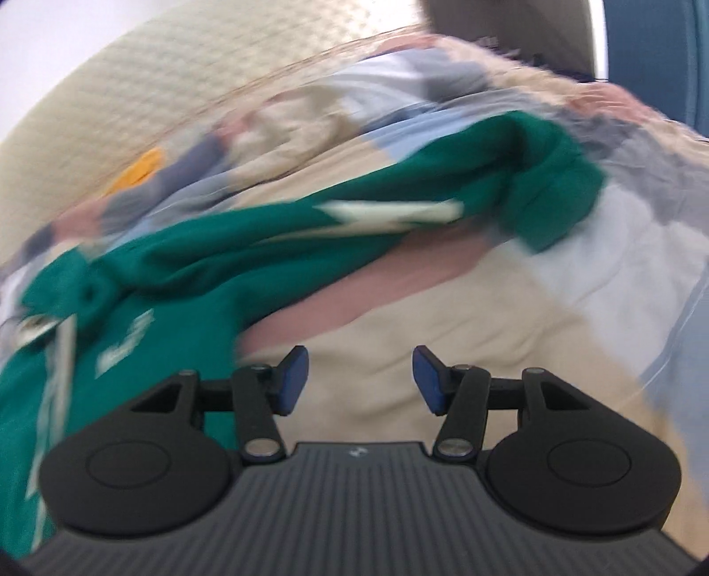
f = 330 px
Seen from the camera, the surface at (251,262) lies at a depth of 0.281 meters.
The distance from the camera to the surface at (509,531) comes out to 0.034 meters.
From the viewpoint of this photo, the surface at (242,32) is 0.697 meters away.
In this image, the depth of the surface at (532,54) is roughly 0.971 meters.
